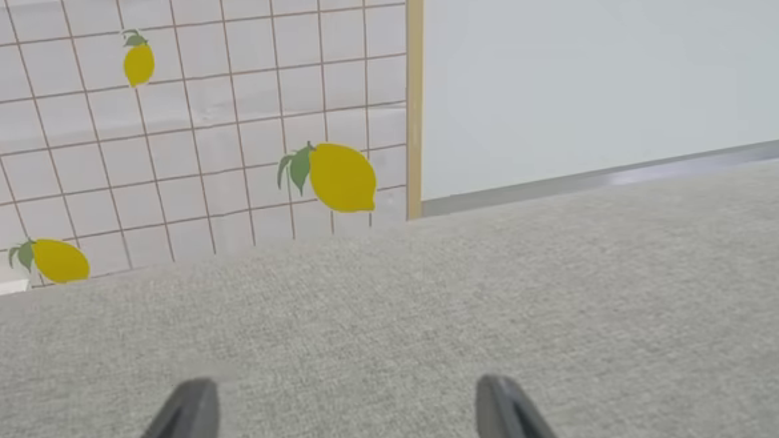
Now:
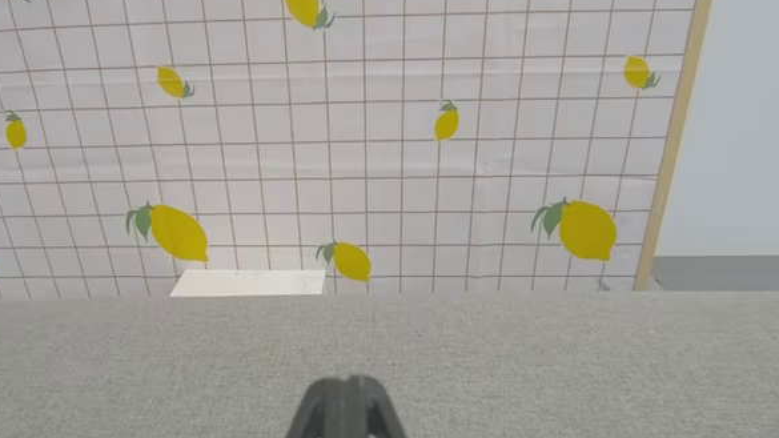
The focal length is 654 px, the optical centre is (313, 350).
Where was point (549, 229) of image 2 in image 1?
[299, 183]
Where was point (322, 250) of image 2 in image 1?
[16, 255]
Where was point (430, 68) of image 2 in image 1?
out of view
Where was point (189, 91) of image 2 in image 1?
out of view
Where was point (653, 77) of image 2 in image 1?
out of view
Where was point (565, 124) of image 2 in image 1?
[287, 49]
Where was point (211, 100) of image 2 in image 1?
out of view
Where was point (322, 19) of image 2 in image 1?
out of view
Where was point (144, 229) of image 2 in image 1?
out of view
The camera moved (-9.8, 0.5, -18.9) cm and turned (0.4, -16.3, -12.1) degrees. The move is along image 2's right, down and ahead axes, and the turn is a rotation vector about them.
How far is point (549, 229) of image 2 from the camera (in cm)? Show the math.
Same point in image 1: (299, 183)
Lens distortion: small
Without the rotation = (299, 183) rotated by (-0.4, 16.3, 12.1) degrees = (525, 202)
Shift in y = 202 - 229 = -27 px
Pixels from centre = 202 - 350 = -148 px
Depth = (focal length * move down - pixels from centre * move ahead) / shift = (654 * 0.5 - (-148) * (-18.9)) / (-27) = (327 - 2797.2) / (-27) = -2470.2 / (-27) = 91.5 cm
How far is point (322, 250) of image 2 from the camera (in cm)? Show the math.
Same point in image 1: (16, 255)
Lens distortion: small
Without the rotation = (16, 255) rotated by (-0.4, 16.3, 12.1) degrees = (242, 230)
Shift in x = 242 - 322 = -80 px
Pixels from centre = 242 - 313 = -71 px
Depth = (focal length * move right - pixels from centre * move ahead) / shift = (654 * (-9.8) - (-71) * (-18.9)) / (-80) = (-6409.2 - 1341.9) / (-80) = -7751.1 / (-80) = 96.9 cm
